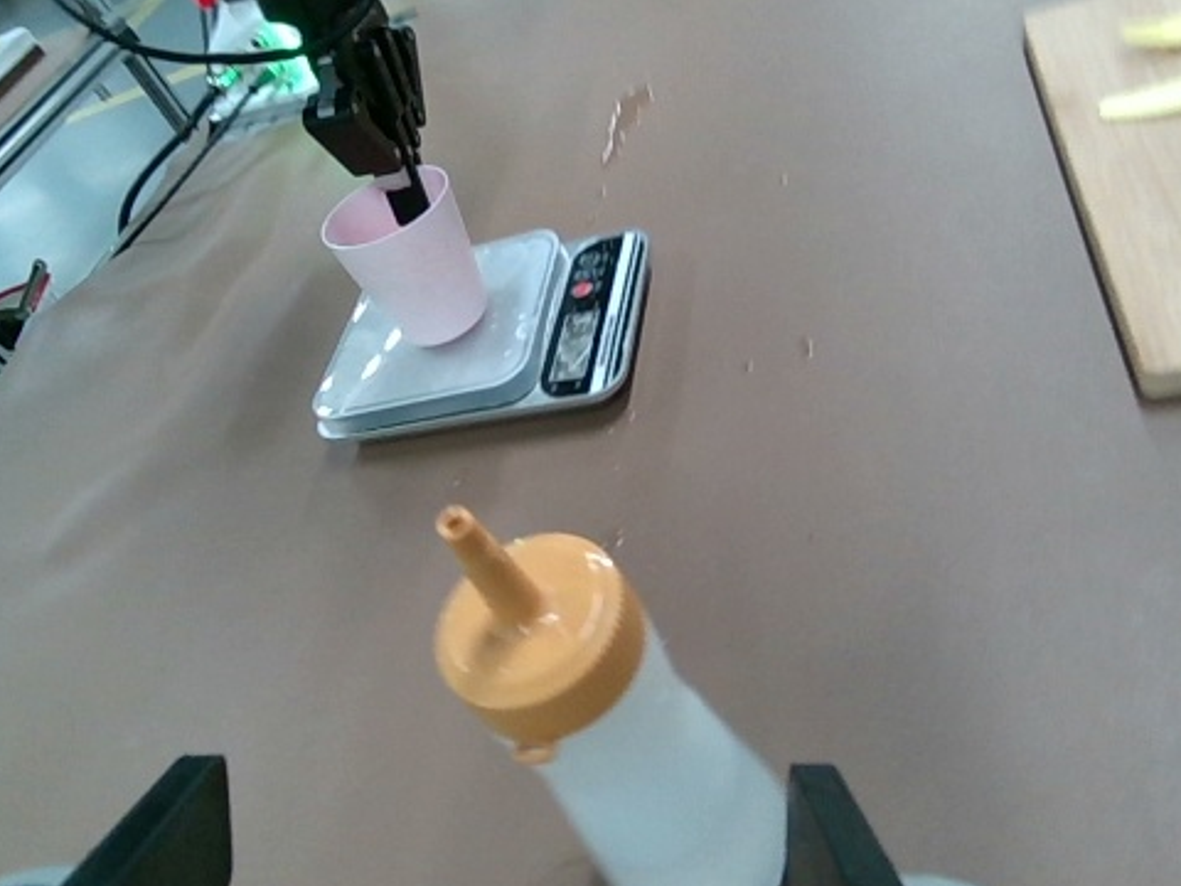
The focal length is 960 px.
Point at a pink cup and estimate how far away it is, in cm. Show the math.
Pixel: (417, 269)
Endpoints: (357, 281), (468, 241)
Apparent size = sqrt((468 - 357)**2 + (281 - 241)**2) = 118 px
True size ~ 6.6 cm
Depth = focal length * true size / apparent size = 960 * 6.6 / 118 = 53.7 cm
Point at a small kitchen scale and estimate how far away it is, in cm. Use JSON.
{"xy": [554, 343], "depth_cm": 55.4}
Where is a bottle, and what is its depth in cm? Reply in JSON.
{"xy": [549, 646], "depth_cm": 23.5}
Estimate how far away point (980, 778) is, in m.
0.33
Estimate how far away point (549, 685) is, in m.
0.23
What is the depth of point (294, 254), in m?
0.81
